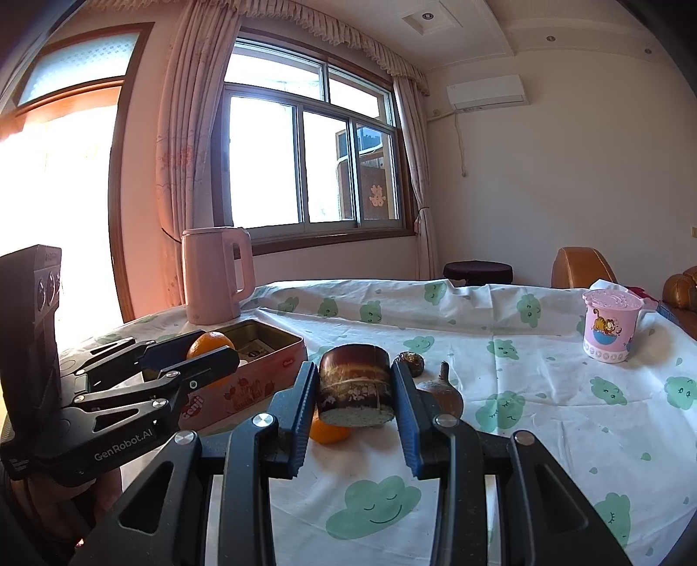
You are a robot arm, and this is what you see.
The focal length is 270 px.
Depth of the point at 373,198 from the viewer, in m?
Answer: 2.189m
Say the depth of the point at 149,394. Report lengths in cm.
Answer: 9.8cm
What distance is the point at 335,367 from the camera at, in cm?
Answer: 10.9cm
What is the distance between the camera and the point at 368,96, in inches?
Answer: 80.8in
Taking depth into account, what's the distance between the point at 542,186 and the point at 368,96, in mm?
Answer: 1824mm
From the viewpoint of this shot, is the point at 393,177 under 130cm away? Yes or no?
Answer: no
